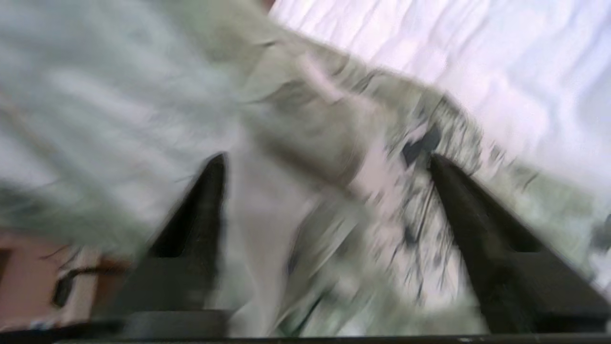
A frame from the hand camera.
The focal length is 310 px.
Q1. Between pixel (395, 36) and pixel (530, 206), which is nearer the lens?
A1. pixel (530, 206)

Q2. Between pixel (478, 17) and pixel (573, 207), which is nearer the lens?
A2. pixel (573, 207)

Q3. Between pixel (506, 198) and pixel (403, 31), which is nearer the lens?
A3. pixel (506, 198)

Q4. how far away is pixel (533, 36) from the camera in this shot
Measure in cm.
A4. 26.6 centimeters

Q5. how far between pixel (403, 31) and pixel (530, 206)
Measure in cm.
A5. 21.1 centimeters

Q6. In the actual world, pixel (395, 36) is how far from pixel (573, 207)? Measure in cm.
A6. 22.7 centimeters

